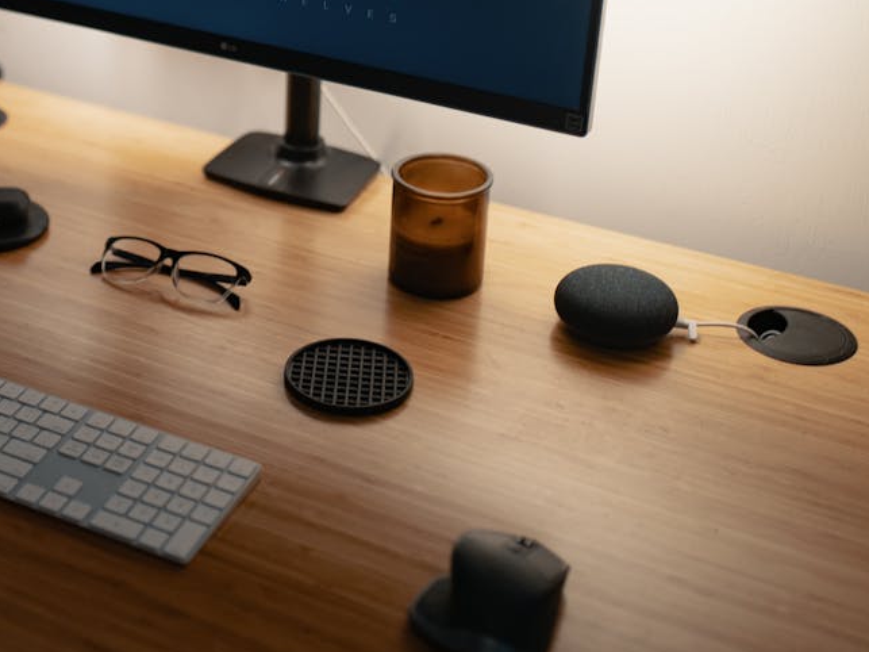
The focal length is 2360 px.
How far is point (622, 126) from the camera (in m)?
2.076
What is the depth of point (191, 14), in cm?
201.9
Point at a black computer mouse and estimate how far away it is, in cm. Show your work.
Location: (493, 599)
Edge pixels: (419, 633), (566, 566)
Size in the image = sqrt((566 - 419)^2 + (633 - 566)^2) = 162 px
Actual size ≈ 10.5 cm
Depth = focal length * actual size / size in the image = 2360 * 10.5 / 162 = 153.0 cm
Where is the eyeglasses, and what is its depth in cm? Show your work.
Location: (177, 264)
Edge pixels: (99, 256), (247, 283)
Size in the image = sqrt((247 - 99)^2 + (283 - 256)^2) = 150 px
Actual size ≈ 12.4 cm
Depth = focal length * actual size / size in the image = 2360 * 12.4 / 150 = 195.1 cm
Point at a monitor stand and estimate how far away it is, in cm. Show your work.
Location: (295, 157)
Edge pixels: (208, 161), (380, 167)
Size in the image = sqrt((380 - 208)^2 + (167 - 161)^2) = 172 px
Actual size ≈ 15.2 cm
Depth = focal length * actual size / size in the image = 2360 * 15.2 / 172 = 208.6 cm
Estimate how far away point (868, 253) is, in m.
1.994
